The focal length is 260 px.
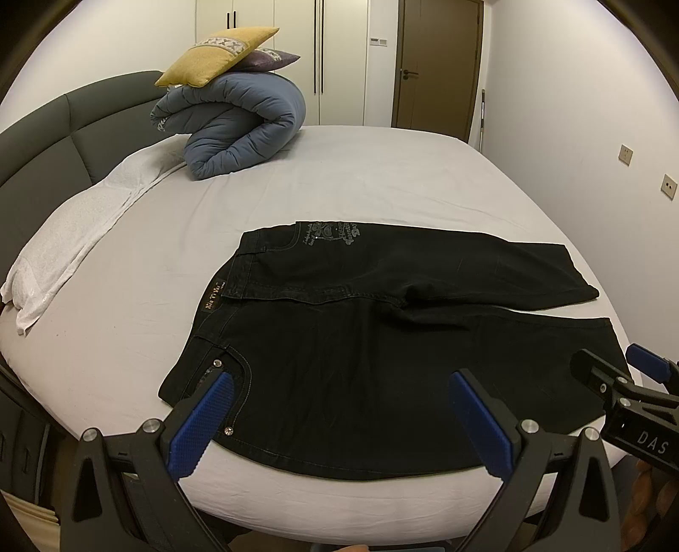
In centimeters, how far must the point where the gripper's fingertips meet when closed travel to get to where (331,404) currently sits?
18.5

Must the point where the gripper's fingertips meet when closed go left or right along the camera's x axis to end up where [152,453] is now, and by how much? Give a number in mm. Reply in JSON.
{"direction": "left", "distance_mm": 56}

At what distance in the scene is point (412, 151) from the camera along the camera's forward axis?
1007mm

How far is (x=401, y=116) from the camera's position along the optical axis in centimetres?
245.8

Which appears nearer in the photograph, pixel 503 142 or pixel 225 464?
pixel 225 464

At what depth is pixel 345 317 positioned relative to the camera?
1.223ft

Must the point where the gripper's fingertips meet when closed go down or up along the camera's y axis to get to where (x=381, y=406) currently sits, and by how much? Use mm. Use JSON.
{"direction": "down", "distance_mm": 103}

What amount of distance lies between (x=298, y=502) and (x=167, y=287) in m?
0.439

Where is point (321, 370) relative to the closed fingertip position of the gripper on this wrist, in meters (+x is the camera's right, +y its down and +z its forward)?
(-0.022, 0.067, 0.186)

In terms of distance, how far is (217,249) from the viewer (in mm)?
518

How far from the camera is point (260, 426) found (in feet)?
0.857

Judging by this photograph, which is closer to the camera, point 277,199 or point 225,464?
point 225,464

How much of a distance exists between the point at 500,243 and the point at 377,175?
0.451 m

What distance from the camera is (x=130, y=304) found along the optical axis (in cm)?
40.8

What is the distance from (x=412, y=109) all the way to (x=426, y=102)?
0.197 meters

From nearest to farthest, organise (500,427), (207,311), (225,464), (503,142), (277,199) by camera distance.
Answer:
(500,427)
(225,464)
(207,311)
(277,199)
(503,142)

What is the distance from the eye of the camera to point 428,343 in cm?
34.4

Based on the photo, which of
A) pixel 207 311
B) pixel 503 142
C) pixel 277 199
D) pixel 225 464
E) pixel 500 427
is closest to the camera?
pixel 500 427

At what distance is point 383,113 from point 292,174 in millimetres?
2426

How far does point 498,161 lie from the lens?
7.044ft

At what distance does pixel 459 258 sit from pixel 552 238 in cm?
38.5

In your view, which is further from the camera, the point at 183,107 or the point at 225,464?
the point at 183,107

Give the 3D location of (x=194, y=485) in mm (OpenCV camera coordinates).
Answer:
(-167, 226, 203)

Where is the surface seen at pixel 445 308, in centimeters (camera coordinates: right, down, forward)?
(16.2, 3.1, 37.7)

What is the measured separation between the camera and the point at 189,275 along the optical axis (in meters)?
0.462

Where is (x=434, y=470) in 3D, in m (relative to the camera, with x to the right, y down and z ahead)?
(0.106, 0.201, 0.225)

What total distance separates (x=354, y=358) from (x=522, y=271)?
394 mm
